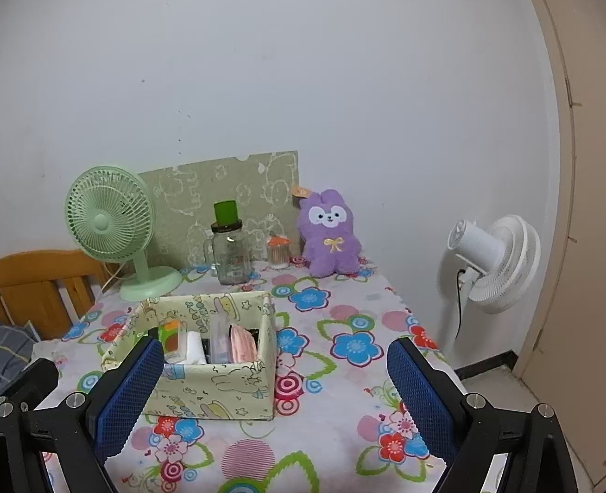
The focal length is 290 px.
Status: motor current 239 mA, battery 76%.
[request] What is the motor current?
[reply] 239 mA
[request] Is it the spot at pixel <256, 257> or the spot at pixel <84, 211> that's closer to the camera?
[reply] The spot at pixel <84, 211>
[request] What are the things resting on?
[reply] They are on a table with a white cover printed with colorful flowers.
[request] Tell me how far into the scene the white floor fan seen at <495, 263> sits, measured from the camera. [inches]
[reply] 25.5 in
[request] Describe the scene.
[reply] A table with a colorful floral cover stands against a pale wall, holding a green fan, a glass jar with a green lid, a purple plush toy and a patterned storage box with small items inside. A white fan stands to the right of the table, and a wooden chair is on the left. Two dark gripper fingers with blue pads reach in from the bottom of the view.
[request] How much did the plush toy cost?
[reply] I can't tell its price from the photo.
